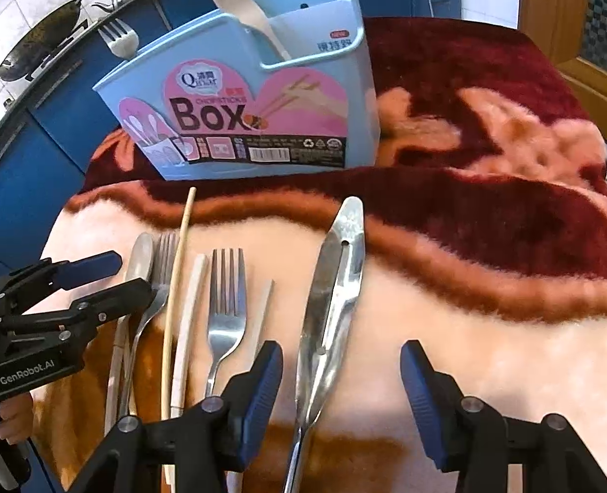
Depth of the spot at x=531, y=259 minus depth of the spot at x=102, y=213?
-5.3 inches

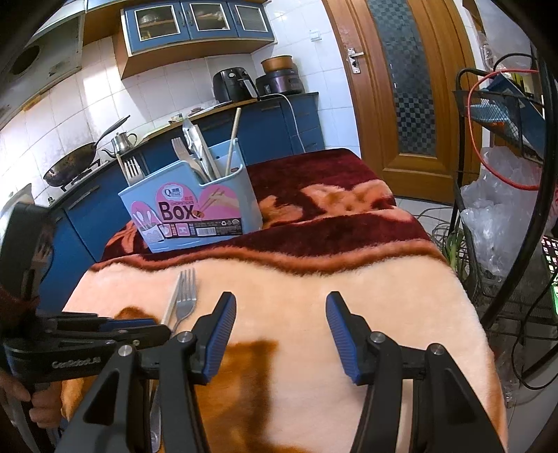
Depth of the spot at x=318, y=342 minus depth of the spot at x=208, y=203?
-4.4 inches

